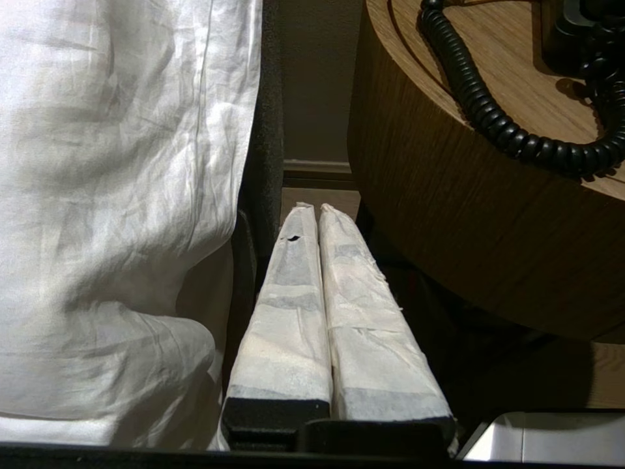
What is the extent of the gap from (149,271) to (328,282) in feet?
0.482

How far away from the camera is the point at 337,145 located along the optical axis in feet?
3.003

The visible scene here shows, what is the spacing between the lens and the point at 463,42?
0.881 feet

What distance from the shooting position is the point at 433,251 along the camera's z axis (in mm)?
340

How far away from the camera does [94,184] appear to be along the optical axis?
192 millimetres

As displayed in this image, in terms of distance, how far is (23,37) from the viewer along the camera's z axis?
0.575 ft

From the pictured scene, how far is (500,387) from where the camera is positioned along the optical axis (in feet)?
2.470

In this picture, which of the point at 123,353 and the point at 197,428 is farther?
the point at 197,428

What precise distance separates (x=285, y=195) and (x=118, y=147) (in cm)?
79.9

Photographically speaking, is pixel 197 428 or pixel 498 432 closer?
pixel 197 428

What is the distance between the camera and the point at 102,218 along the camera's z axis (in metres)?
0.190

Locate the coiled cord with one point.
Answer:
(509, 130)

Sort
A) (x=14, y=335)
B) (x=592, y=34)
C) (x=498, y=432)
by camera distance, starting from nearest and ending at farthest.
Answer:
(x=14, y=335)
(x=592, y=34)
(x=498, y=432)

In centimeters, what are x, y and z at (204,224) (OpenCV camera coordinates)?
(-6.5, -0.6, 24.7)

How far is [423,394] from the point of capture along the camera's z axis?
7.2 centimetres

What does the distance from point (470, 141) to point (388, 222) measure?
5.29 inches

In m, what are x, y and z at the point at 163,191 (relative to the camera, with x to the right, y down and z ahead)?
(-0.082, -0.024, 0.227)

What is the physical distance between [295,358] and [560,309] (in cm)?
29.6
